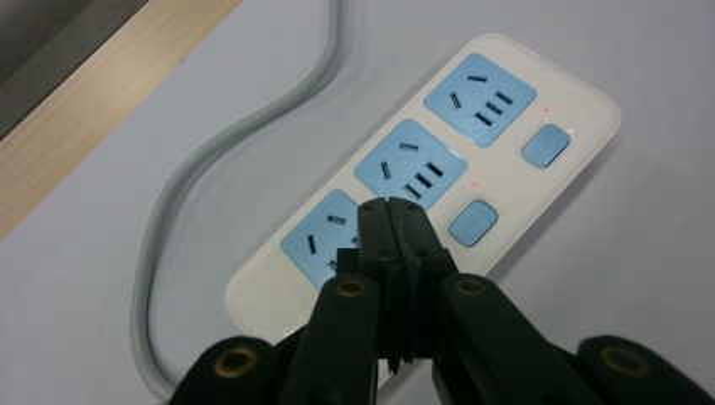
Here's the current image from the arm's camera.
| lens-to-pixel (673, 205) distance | 15.6 cm |
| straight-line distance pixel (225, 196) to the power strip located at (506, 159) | 13.9 cm |
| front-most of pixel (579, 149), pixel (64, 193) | pixel (579, 149) |
